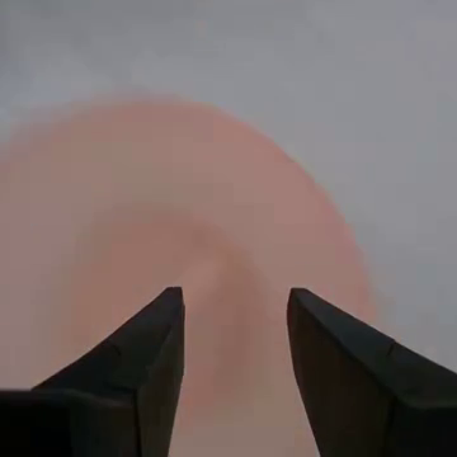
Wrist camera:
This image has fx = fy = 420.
Robot, is the salmon bowl at [142, 241] under 4.8 cm from your finger tips?
No
